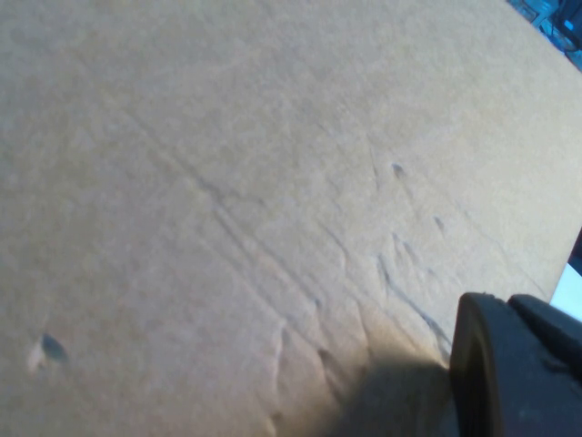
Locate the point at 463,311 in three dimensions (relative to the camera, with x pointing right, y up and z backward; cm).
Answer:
(3.6, -1.7, -11.3)

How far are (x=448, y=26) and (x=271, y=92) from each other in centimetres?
10.0

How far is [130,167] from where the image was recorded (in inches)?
4.29

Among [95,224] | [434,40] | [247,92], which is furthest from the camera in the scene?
[434,40]

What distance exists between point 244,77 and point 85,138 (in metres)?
0.047

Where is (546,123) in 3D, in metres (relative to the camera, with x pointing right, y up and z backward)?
(0.095, 0.037, -0.203)

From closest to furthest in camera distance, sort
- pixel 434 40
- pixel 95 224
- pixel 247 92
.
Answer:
1. pixel 95 224
2. pixel 247 92
3. pixel 434 40

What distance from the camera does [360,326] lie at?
0.116 m

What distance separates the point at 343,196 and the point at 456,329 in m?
0.040

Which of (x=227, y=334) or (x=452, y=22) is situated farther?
(x=452, y=22)

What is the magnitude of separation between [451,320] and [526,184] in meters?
0.069

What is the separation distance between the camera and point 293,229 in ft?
0.395

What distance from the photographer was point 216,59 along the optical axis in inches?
5.41

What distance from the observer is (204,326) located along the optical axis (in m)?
0.099

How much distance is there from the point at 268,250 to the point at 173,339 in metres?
0.029

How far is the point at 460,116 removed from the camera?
0.177 metres

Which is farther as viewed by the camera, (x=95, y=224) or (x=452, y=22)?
(x=452, y=22)

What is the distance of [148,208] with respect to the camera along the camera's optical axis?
10.6cm

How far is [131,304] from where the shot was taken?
0.312 ft

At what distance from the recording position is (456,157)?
16.4 centimetres

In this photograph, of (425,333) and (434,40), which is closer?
(425,333)

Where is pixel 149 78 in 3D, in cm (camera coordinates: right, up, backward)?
(-3.0, 3.3, -12.3)
